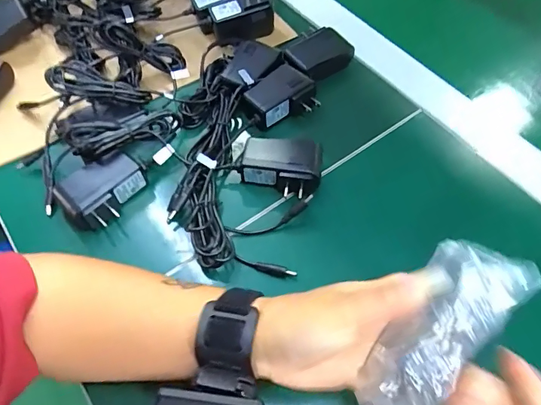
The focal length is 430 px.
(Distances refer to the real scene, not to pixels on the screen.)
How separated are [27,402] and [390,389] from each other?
446 millimetres

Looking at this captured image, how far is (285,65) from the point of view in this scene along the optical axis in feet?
1.46

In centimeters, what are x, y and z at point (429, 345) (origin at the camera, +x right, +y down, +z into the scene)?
(8.3, 7.5, 22.5)

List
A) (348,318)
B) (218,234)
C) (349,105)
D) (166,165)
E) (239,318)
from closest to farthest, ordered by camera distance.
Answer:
(348,318), (239,318), (218,234), (166,165), (349,105)

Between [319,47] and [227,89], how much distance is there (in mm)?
110

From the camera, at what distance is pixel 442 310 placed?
8.74 inches

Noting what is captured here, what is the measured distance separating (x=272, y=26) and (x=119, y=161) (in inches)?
9.73

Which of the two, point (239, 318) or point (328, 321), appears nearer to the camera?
point (328, 321)

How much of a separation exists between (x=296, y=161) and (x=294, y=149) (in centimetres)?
1.4

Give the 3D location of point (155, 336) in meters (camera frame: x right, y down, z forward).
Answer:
(-0.070, 0.081, 0.261)

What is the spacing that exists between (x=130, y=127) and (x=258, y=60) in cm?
15.0

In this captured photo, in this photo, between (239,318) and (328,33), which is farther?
(328,33)

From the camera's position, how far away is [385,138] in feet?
1.41

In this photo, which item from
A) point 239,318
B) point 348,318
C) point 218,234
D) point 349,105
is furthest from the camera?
point 349,105

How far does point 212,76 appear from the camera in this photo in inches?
18.03

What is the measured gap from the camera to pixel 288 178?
0.38 meters

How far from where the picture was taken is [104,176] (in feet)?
1.23

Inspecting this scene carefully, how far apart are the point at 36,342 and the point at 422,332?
9.19 inches

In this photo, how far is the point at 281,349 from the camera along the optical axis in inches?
9.51

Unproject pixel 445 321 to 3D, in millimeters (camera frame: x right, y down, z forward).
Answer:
(90, 61, 221)

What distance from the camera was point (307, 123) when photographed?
1.470ft

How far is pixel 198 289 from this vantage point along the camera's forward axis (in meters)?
0.28
